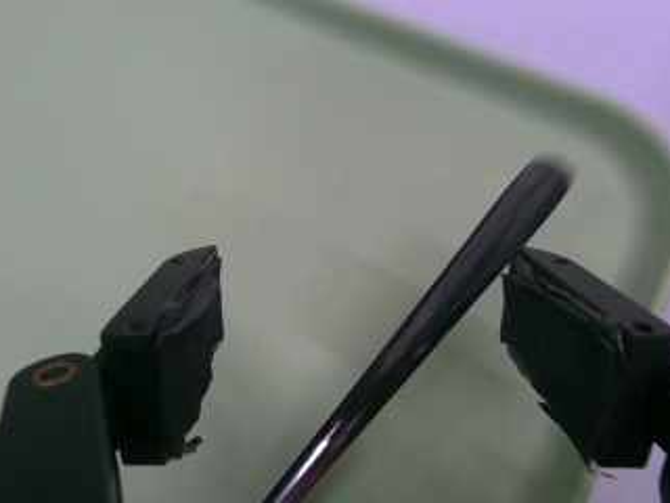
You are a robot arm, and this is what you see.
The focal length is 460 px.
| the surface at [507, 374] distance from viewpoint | 122 millimetres |
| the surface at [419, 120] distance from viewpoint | 148 millimetres |
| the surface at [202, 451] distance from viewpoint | 122 millimetres |
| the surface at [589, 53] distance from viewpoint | 155 millimetres |
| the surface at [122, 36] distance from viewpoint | 172 millimetres |
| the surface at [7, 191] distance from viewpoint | 154 millimetres |
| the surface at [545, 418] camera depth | 118 millimetres |
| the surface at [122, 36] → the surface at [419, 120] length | 119 millimetres |
